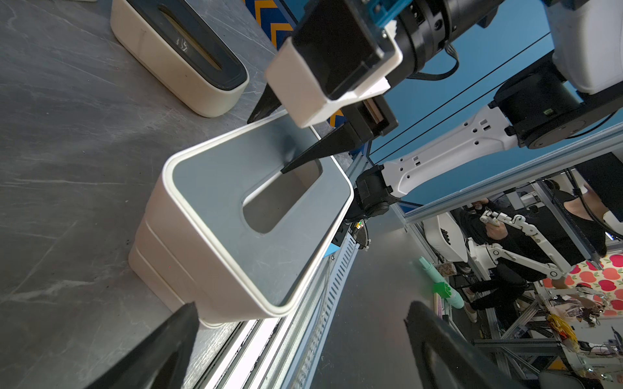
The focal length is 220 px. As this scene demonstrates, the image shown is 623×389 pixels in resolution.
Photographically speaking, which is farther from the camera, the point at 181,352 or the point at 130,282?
the point at 130,282

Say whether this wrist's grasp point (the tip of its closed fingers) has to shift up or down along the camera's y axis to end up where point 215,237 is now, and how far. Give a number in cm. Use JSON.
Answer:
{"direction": "up", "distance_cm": 2.4}

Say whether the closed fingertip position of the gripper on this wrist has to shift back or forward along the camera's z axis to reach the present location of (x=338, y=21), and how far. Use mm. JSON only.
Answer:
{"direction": "back", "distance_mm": 19}

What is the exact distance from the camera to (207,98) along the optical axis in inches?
13.69

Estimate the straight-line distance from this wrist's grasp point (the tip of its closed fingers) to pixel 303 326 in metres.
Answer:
0.30

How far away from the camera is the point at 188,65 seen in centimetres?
32.1

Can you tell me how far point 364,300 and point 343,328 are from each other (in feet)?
0.30

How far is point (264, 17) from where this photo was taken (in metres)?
0.74

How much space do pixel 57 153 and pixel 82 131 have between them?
0.04 m

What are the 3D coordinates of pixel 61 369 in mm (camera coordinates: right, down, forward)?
(-205, 141, 183)

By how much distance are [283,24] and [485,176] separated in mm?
777

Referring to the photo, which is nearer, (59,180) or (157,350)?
(157,350)

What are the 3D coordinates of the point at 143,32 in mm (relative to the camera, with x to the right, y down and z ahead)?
(-230, -211, 310)

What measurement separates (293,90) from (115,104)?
330mm

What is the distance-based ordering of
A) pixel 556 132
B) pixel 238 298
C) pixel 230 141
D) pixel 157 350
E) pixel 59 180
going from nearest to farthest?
pixel 157 350 < pixel 238 298 < pixel 230 141 < pixel 59 180 < pixel 556 132

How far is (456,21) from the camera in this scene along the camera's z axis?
0.15 meters

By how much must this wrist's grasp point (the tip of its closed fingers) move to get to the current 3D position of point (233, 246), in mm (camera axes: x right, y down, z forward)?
(-44, -18, 40)

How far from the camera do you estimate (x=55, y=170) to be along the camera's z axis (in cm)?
23.0

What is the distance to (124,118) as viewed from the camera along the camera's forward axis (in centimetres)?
29.7

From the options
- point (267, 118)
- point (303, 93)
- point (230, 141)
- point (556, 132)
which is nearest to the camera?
point (303, 93)

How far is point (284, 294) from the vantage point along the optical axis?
0.481 ft

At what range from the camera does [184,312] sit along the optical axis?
86 mm

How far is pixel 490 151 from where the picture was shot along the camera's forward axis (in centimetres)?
35.0

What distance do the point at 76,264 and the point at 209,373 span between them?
17.4 centimetres

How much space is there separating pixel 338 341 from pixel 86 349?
33.7 centimetres

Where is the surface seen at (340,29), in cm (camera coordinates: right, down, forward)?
(1.3, -5.3, 7.7)
